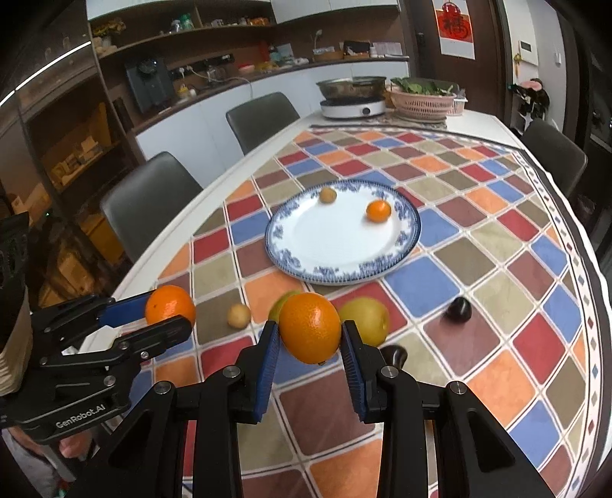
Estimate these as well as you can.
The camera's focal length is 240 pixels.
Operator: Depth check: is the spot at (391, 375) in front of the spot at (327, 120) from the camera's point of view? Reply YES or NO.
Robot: YES
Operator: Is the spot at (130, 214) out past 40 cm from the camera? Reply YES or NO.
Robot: YES
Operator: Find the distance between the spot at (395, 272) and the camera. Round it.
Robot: The camera is 26 cm from the spot at (395, 272).
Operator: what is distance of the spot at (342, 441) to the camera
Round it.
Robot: About 16 cm from the camera.
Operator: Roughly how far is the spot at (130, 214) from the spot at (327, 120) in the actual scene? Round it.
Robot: About 80 cm, straight-line.
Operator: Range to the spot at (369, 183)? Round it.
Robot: The depth is 37 cm.
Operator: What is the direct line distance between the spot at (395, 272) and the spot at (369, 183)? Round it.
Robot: About 18 cm, straight-line.
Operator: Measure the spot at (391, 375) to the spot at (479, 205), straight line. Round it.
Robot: They're about 37 cm apart.
